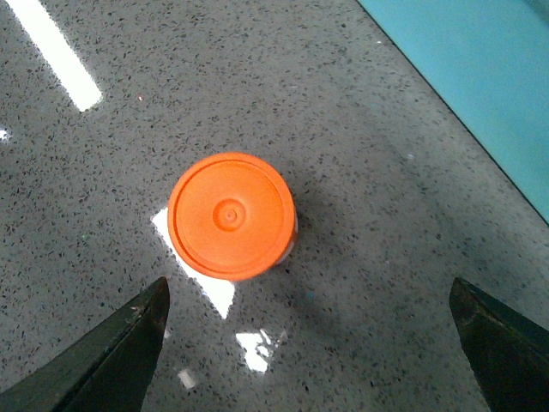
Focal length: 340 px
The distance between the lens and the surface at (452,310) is 4 in.
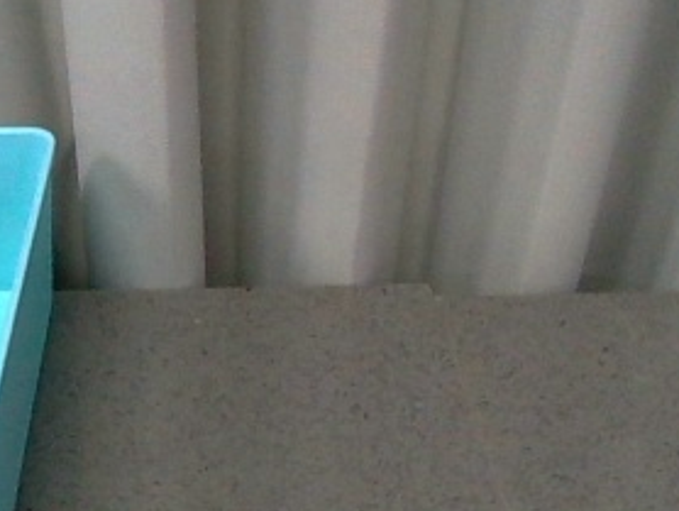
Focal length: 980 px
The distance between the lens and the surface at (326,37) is 19 in.
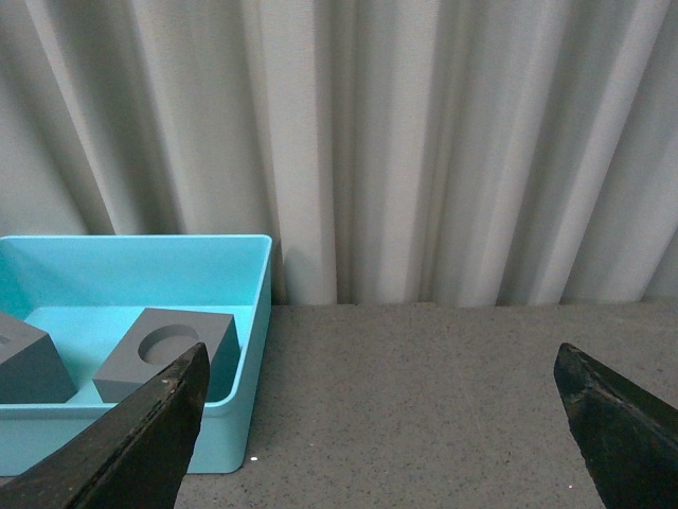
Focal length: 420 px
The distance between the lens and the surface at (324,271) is 21 in.
